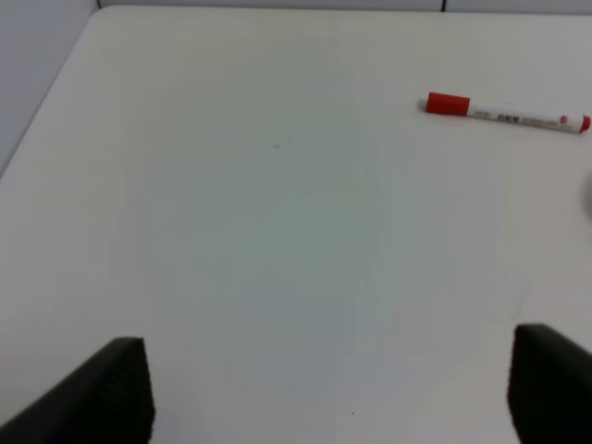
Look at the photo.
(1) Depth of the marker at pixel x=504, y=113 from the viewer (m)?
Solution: Roughly 0.498 m.
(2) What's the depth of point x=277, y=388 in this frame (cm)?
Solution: The camera is 36.7 cm from point x=277, y=388.
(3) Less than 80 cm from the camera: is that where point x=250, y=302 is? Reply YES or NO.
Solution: YES
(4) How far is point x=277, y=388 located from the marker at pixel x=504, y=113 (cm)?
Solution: Approximately 31.2 cm.
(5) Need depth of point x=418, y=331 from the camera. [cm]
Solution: It's roughly 39.2 cm from the lens.
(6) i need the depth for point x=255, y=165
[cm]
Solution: 48.7 cm from the camera.
